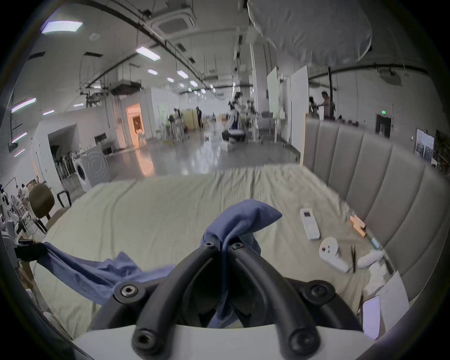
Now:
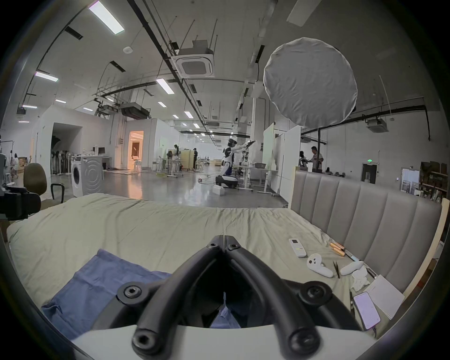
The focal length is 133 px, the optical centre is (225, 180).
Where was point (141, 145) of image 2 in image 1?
[141, 118]
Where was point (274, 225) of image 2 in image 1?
[283, 189]
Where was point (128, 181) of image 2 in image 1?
[137, 157]
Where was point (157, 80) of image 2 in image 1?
[138, 50]
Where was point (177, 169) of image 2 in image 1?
[182, 132]
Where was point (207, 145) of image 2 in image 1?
[210, 101]
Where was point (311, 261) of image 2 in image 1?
[324, 249]
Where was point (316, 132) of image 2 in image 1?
[325, 76]
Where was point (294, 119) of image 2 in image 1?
[297, 56]
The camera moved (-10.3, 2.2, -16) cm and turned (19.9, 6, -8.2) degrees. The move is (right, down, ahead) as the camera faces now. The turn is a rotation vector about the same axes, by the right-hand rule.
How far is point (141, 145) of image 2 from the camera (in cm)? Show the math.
In image 1: (141, 118)
Lens distortion: too large to triangulate
Depth by eye ≈ 644.4 cm
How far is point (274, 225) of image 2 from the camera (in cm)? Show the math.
In image 1: (283, 189)
Lens distortion: too large to triangulate
Depth by eye ≈ 77.0 cm
